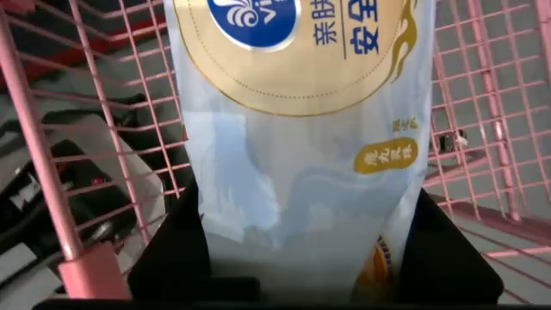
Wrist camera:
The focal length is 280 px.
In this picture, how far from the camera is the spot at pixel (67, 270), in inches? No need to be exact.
6 in

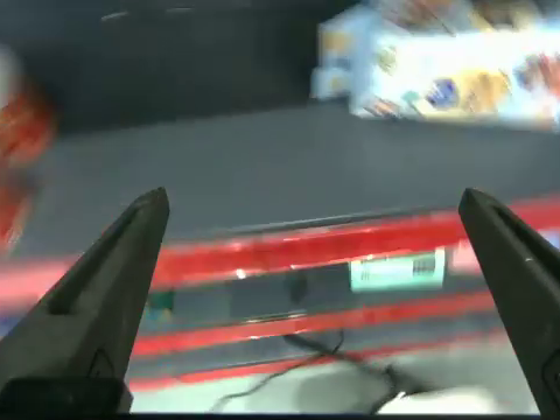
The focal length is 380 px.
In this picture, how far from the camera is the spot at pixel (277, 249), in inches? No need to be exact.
14 in

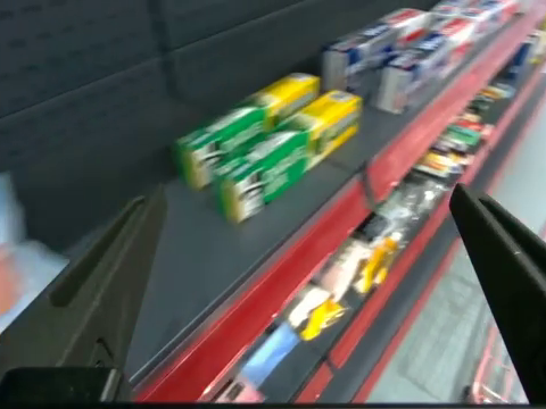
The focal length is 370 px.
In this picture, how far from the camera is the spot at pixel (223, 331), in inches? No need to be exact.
11 in

